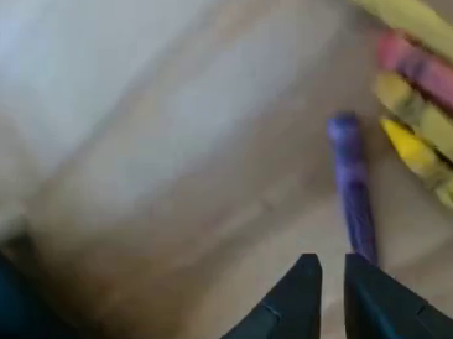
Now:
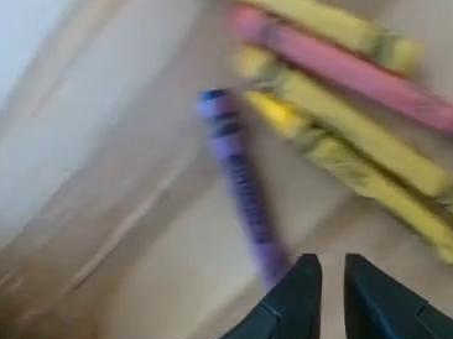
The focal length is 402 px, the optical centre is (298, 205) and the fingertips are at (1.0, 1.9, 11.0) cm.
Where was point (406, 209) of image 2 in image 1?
out of view
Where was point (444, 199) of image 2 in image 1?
out of view
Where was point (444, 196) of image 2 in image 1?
out of view
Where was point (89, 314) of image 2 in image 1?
[173, 307]
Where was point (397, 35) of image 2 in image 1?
out of view
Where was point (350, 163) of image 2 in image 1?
out of view
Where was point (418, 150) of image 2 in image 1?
out of view
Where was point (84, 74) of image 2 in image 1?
[210, 81]
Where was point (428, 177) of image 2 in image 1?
out of view
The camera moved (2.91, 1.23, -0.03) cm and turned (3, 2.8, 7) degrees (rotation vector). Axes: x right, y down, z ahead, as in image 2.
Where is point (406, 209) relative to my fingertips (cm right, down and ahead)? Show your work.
Same point in image 1: out of view, so can't triangulate
Estimated depth ≈ 11.6 cm
Right of the camera = (x - centre x) × depth / focal length = (406 - 298) × 11.6 / 402 = 3.1 cm
Down from the camera = (y - centre y) × depth / focal length = (209 - 205) × 11.6 / 402 = 0.1 cm
From the fingertips = (right, down, depth) - fingertips = (3.1, 0.1, 11.6) - (1.0, 1.9, 11.0) = (2.1, -1.8, 0.6) cm
Between the fingers? maybe
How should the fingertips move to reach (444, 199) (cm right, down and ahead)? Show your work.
Same point in image 1: out of view, so can't triangulate
Estimated depth ≈ 11.6 cm
Right of the camera = (x - centre x) × depth / focal length = (444 - 298) × 11.6 / 402 = 4.2 cm
Down from the camera = (y - centre y) × depth / focal length = (199 - 205) × 11.6 / 402 = -0.2 cm
From the fingertips = (right, down, depth) - fingertips = (4.2, -0.2, 11.6) - (1.0, 1.9, 11.0) = (3.2, -2.1, 0.6) cm
Between the fingers? maybe
